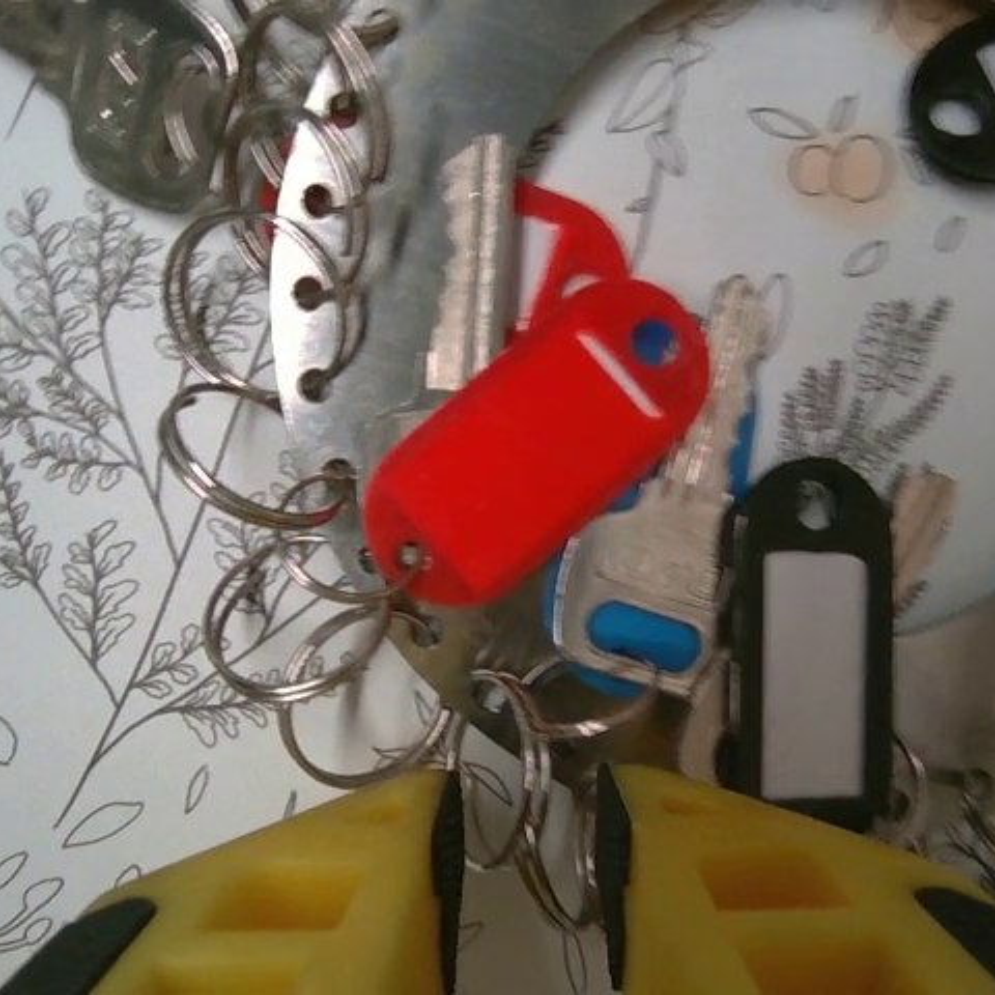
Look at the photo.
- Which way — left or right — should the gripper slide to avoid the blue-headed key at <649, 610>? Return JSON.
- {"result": "left"}
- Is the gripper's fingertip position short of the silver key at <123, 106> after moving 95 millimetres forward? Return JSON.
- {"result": false}
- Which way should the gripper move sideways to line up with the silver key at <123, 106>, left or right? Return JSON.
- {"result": "left"}
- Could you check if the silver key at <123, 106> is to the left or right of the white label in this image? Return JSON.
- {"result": "left"}
